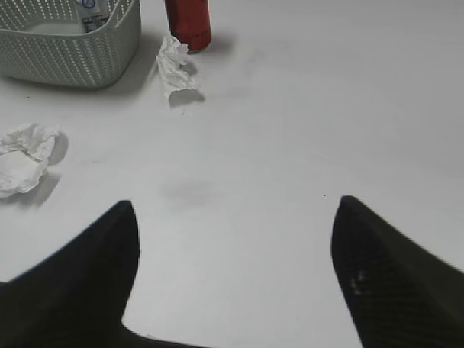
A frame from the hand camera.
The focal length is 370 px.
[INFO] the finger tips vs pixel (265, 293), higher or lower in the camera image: higher
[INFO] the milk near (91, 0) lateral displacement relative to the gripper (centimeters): 17 left
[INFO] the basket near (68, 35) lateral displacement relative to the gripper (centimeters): 18 left
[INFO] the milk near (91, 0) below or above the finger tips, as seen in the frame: above
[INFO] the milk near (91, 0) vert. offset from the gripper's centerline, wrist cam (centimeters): 5 up
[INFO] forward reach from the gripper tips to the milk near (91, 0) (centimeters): 40
